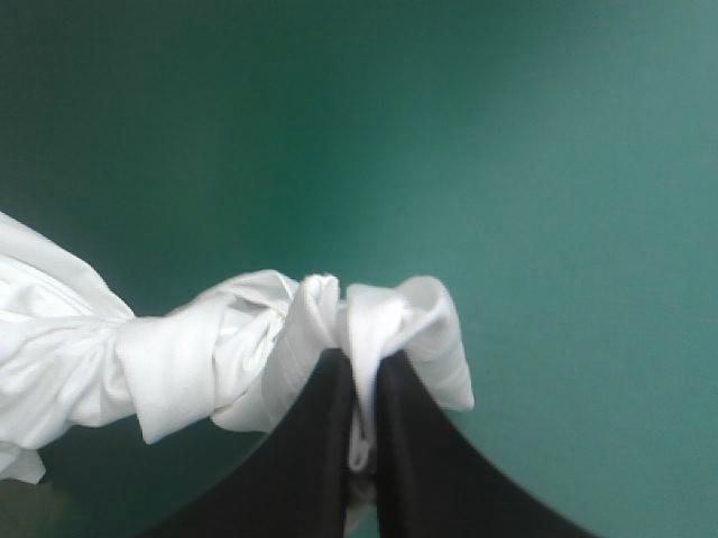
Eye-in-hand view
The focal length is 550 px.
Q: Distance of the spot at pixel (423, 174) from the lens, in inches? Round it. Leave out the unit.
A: 18
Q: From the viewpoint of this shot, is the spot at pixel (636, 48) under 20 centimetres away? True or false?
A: False.
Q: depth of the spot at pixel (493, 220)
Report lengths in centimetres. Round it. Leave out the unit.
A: 45
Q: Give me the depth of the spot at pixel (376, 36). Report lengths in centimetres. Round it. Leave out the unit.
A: 53
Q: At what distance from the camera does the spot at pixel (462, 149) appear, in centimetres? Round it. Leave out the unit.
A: 47
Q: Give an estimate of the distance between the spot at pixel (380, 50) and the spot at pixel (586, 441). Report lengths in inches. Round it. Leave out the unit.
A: 15
